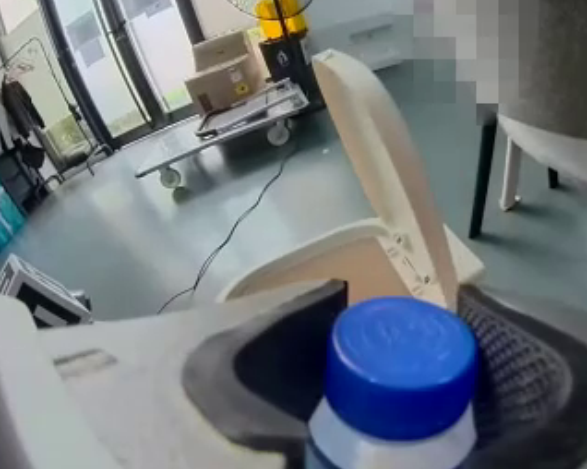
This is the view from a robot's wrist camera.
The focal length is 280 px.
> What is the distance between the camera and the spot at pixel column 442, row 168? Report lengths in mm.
approximately 972 millimeters
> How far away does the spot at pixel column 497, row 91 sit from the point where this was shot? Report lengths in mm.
approximately 197 millimeters
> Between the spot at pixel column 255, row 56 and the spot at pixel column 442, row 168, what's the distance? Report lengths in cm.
approximately 221.5 centimeters
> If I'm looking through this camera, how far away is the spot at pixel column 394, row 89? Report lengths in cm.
approximately 172.2 centimeters
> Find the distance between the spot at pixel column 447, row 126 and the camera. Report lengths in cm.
approximately 114.9 centimeters
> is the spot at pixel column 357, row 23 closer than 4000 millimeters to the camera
yes
